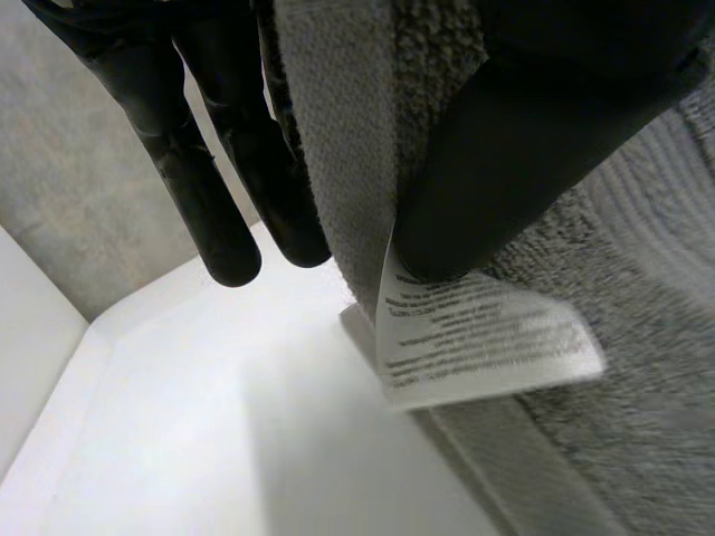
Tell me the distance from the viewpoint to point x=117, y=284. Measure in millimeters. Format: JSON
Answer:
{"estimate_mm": 605}
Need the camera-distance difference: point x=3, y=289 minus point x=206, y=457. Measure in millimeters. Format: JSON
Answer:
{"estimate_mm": 200}
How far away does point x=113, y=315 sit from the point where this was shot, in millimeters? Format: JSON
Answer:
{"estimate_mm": 559}
